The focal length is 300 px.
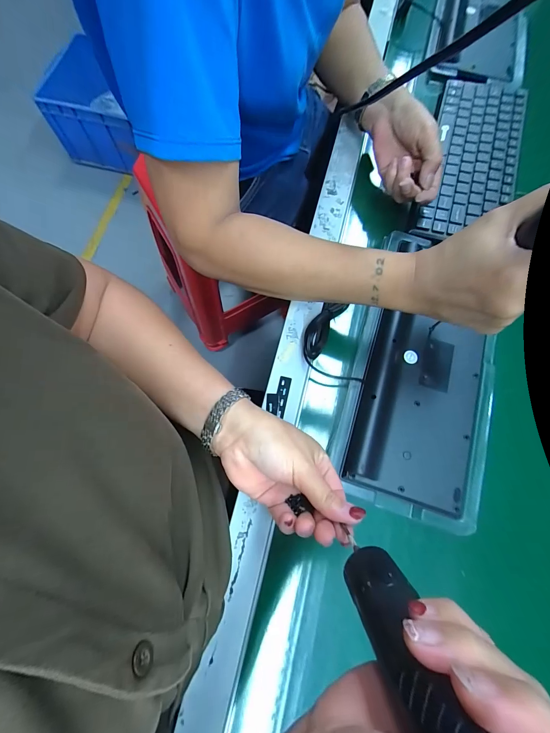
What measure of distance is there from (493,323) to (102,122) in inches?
62.67

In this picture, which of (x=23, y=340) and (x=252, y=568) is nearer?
(x=23, y=340)

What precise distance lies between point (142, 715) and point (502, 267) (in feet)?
1.10

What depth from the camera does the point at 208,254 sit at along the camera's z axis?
300 millimetres

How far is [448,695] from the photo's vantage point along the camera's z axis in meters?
0.11

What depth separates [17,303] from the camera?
0.17 metres

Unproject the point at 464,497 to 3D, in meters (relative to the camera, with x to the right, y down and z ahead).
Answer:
(0.189, 0.131, 0.299)

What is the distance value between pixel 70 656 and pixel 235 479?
0.15m

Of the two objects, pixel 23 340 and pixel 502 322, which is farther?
pixel 502 322

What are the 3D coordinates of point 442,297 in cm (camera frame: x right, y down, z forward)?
(13.6, -5.6, 24.4)

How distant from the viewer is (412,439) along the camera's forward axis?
315 mm

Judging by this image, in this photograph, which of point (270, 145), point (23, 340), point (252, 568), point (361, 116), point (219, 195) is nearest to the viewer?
point (23, 340)

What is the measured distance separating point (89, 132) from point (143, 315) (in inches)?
58.39

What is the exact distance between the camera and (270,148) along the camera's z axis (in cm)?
45.7

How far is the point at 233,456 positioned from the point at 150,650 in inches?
4.97

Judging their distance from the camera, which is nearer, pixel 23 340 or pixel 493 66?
pixel 23 340

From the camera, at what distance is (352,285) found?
27.3 cm

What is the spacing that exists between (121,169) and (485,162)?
1.54m

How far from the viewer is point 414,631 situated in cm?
12.4

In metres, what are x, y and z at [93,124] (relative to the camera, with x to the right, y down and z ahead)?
(-0.737, -0.982, 1.215)

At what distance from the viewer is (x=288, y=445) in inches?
9.63

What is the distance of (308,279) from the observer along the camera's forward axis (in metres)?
0.28

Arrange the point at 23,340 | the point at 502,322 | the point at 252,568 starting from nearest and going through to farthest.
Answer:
the point at 23,340 < the point at 502,322 < the point at 252,568
